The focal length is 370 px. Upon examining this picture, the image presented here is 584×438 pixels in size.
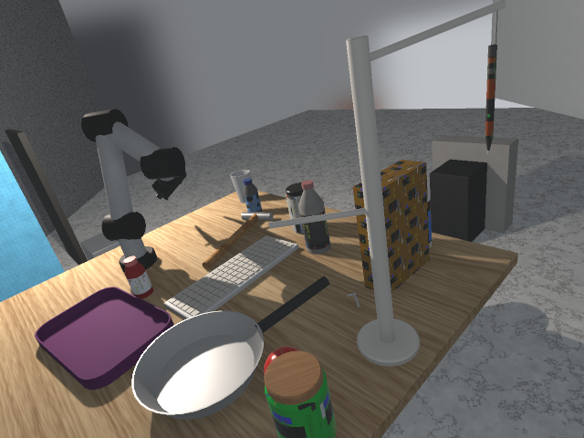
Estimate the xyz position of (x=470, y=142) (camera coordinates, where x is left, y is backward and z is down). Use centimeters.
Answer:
(-99.9, -209.7, -42.7)

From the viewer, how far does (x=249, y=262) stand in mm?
997

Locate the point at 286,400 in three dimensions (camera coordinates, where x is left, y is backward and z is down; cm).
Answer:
(0.7, -47.2, 22.8)

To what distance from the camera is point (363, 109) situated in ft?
1.604

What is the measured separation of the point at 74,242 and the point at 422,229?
8.103 feet

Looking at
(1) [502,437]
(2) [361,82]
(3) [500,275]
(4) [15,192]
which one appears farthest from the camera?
(4) [15,192]

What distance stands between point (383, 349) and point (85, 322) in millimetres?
714

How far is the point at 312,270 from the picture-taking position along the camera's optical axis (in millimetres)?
938

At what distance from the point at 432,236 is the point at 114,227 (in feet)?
2.843

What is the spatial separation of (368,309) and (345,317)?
0.050m

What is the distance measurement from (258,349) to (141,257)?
0.575 meters

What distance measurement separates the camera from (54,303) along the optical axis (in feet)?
3.374

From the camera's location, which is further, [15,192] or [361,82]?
[15,192]

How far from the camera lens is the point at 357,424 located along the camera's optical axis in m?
0.553

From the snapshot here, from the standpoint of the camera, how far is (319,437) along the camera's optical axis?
505 millimetres

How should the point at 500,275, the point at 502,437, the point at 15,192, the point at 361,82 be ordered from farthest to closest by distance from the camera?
the point at 15,192 > the point at 502,437 > the point at 500,275 > the point at 361,82

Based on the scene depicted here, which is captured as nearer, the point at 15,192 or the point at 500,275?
the point at 500,275

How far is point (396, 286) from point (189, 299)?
0.480 metres

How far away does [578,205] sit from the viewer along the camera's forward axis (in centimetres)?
229.0

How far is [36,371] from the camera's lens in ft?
2.591

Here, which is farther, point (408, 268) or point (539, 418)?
point (539, 418)

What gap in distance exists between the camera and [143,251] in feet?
3.656

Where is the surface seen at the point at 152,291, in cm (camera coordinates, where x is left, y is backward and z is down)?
(36.6, -98.5, 19.1)
